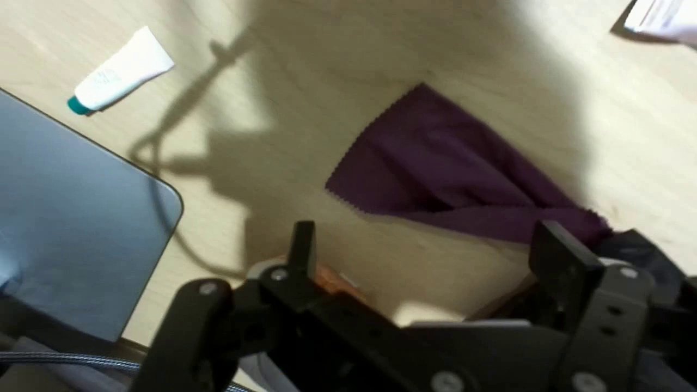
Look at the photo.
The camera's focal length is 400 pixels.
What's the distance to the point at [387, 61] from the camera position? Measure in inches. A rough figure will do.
9 inches or so.

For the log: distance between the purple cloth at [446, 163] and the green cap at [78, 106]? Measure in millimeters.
Close to 223 millimeters.

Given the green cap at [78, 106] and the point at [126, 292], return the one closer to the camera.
It's the green cap at [78, 106].

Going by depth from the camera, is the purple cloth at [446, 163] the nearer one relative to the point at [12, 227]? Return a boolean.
true

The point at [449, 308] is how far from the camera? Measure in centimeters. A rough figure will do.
It's 30 centimeters away.

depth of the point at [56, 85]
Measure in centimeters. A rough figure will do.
Close to 25 centimeters.

